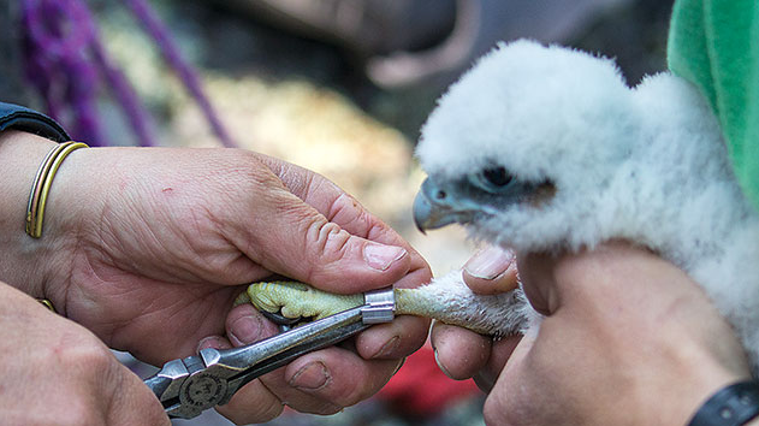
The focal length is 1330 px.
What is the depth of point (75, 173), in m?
0.513
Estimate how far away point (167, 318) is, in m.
0.537
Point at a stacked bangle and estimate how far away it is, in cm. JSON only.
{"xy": [43, 191], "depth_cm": 50.5}
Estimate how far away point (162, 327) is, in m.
0.538
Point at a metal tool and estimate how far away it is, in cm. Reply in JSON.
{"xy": [258, 359], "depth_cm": 47.7}
